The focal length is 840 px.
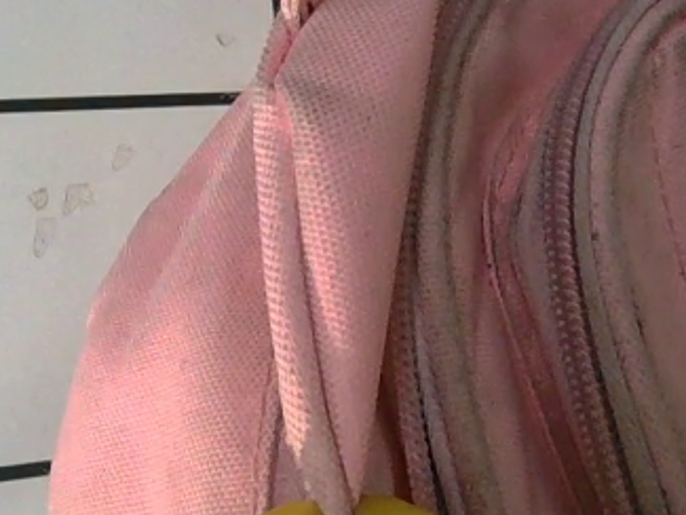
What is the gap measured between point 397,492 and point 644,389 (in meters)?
0.044

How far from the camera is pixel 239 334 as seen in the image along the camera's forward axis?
0.101m

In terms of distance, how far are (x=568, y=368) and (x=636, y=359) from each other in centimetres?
1.1

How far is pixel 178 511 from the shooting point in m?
0.107

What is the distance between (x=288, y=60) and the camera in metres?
0.102

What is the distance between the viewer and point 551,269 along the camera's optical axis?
0.401 feet

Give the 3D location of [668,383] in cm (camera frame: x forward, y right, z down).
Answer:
(13.1, 5.0, 1.9)

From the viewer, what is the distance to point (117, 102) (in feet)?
0.775

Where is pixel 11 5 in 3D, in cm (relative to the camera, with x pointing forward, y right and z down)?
(23.0, -9.4, -7.1)

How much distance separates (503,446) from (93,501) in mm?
59

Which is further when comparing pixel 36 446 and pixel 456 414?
pixel 36 446

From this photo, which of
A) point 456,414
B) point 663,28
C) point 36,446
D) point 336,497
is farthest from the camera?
point 36,446

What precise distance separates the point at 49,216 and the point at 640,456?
0.168 metres

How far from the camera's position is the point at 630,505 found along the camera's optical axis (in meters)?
0.123

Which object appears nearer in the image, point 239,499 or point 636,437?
point 239,499

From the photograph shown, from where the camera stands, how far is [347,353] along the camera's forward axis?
91mm

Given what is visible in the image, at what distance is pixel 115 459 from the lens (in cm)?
11.7

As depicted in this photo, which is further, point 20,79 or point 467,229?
point 20,79

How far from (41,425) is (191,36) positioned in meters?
0.118

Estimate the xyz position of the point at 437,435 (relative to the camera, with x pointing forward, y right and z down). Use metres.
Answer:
(0.107, 0.012, 0.023)

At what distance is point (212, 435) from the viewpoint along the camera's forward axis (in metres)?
0.102

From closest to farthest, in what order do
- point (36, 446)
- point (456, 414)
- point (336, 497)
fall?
point (336, 497) → point (456, 414) → point (36, 446)

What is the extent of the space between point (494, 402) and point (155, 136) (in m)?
0.154
